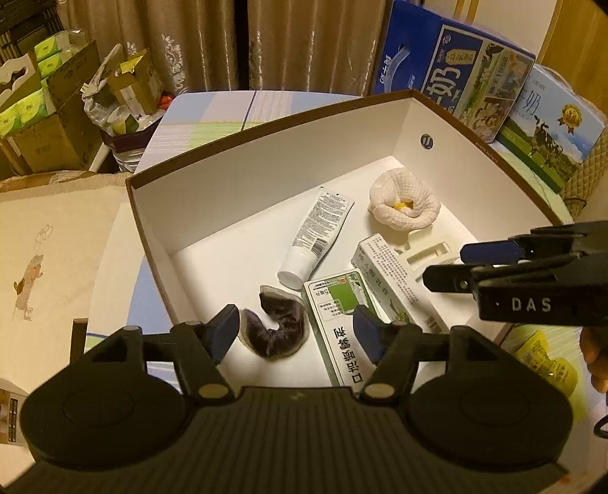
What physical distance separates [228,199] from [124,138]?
2.520ft

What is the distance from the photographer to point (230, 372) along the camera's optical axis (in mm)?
225

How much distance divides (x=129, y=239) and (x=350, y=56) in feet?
4.407

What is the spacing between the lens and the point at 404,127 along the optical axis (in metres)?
0.348

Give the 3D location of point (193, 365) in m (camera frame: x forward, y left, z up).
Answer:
(0.070, 0.029, -0.035)

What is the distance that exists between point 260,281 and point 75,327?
36.0 centimetres

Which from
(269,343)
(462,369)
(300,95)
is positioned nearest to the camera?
(462,369)

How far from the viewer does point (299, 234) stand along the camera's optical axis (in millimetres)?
283

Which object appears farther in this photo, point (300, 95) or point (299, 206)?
point (300, 95)

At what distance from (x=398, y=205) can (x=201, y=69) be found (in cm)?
135.5

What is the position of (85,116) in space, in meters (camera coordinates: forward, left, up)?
(0.734, 0.764, 0.448)

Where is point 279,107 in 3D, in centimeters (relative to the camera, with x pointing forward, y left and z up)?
(44.9, 3.0, 22.9)

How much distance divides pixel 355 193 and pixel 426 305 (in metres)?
0.171

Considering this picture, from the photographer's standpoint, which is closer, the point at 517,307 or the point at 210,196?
the point at 517,307

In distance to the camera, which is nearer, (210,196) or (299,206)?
(210,196)

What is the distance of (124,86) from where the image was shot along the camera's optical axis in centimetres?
67.3

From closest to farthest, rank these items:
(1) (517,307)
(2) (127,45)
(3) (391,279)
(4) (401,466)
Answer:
1. (4) (401,466)
2. (1) (517,307)
3. (3) (391,279)
4. (2) (127,45)

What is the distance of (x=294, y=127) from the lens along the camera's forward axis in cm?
24.8

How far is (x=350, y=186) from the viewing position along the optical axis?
1.162ft

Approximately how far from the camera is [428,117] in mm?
306

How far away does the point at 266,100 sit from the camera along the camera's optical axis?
1.517 ft

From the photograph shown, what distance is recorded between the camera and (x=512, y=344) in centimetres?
24.8

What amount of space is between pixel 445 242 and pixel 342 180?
152 millimetres
